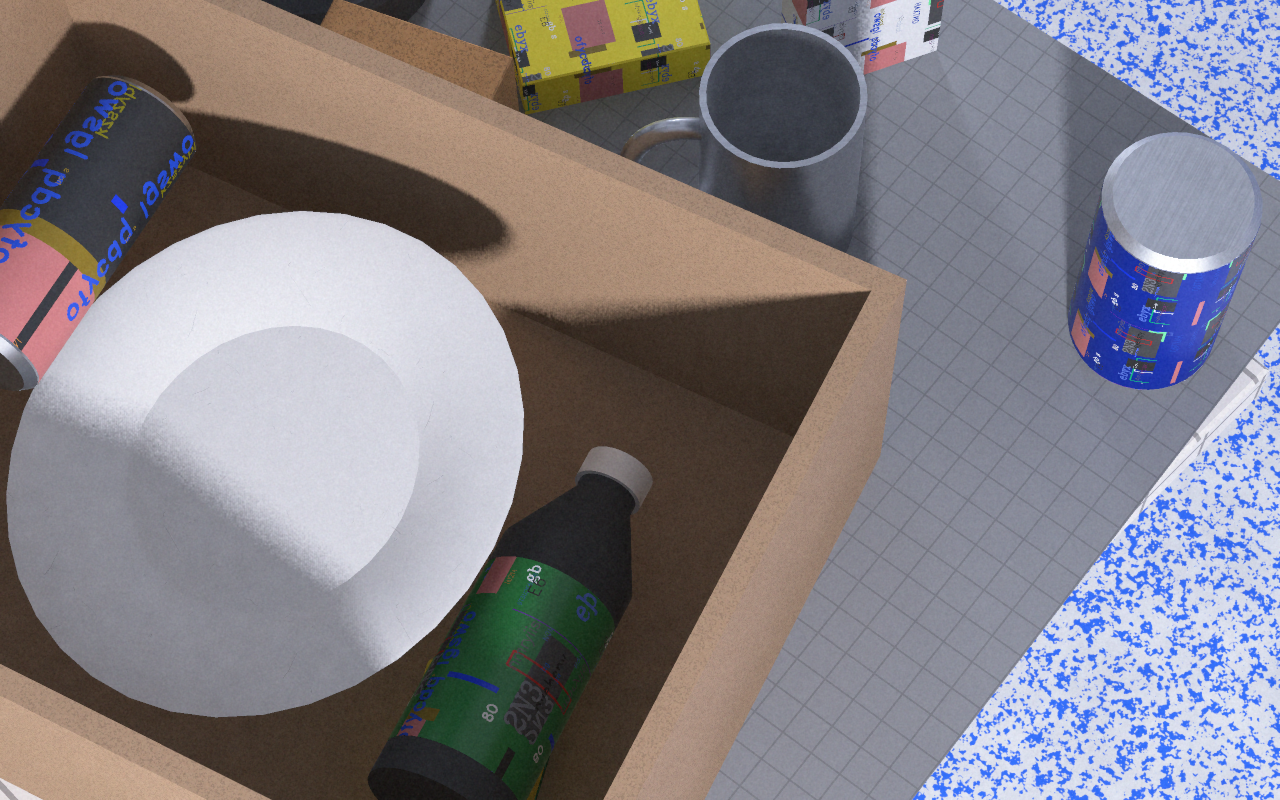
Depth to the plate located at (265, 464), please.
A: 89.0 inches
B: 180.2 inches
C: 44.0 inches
C
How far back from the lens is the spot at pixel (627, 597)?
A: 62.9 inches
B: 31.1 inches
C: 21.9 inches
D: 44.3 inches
D
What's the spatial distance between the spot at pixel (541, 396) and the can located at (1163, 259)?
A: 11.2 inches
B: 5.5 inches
A
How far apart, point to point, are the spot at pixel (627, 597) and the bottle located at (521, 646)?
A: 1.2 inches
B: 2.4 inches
B
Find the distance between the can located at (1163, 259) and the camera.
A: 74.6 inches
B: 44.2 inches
B
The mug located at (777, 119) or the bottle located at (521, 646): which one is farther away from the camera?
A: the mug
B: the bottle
A
